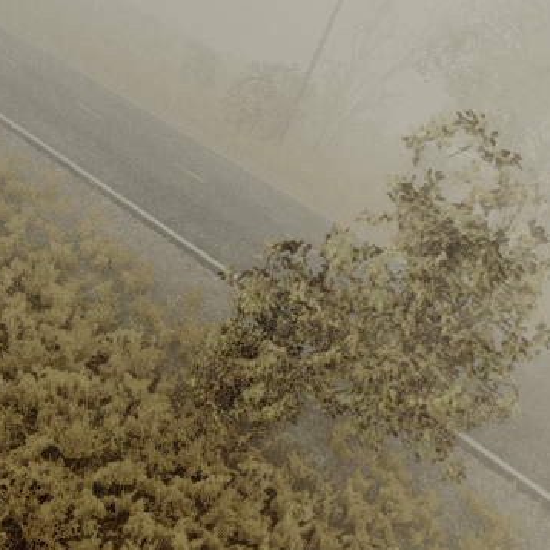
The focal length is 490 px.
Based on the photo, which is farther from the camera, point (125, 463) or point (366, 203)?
point (366, 203)

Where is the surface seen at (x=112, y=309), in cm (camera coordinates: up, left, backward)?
(-69, 338, -1032)

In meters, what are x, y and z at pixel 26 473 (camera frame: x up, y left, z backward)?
(-2.72, 3.42, -6.99)

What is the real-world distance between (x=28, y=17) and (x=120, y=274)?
25.1m

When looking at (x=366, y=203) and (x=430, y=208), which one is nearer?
(x=430, y=208)

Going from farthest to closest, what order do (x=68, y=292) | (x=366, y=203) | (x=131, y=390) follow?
(x=366, y=203), (x=68, y=292), (x=131, y=390)

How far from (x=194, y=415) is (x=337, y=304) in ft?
11.1

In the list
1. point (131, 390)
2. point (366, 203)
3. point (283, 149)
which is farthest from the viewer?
point (283, 149)

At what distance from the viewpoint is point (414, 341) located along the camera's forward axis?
801cm

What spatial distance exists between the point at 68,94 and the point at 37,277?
1222 centimetres

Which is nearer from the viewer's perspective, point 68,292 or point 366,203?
point 68,292

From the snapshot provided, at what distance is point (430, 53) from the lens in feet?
63.0

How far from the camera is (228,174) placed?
18.5 meters

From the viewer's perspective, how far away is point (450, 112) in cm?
2043

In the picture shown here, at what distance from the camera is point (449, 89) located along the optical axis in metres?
19.3

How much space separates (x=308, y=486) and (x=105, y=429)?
3521mm

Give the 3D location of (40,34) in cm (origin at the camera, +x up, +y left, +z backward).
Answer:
(1314, 1275, -2599)

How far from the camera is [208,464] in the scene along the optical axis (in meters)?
8.37

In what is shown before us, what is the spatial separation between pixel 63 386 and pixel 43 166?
861cm

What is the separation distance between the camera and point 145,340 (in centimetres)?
988
